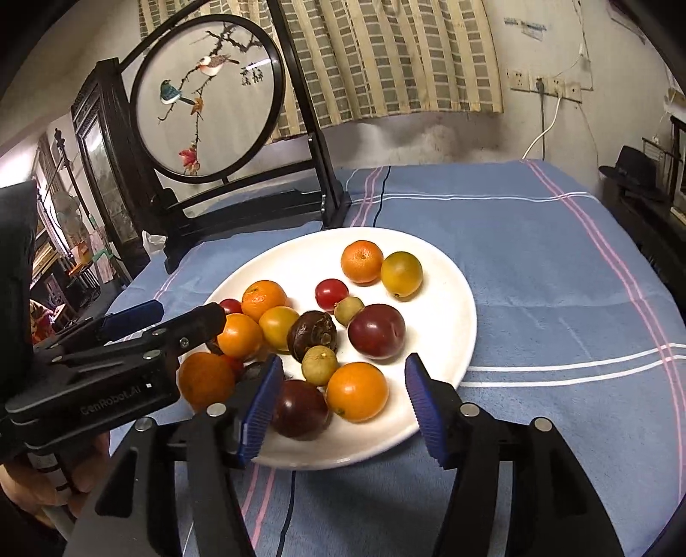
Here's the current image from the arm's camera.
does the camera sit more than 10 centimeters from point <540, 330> yep
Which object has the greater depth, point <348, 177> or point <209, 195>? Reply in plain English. Point <348, 177> is more distant.
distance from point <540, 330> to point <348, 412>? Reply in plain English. Estimated: 17.0 centimeters.
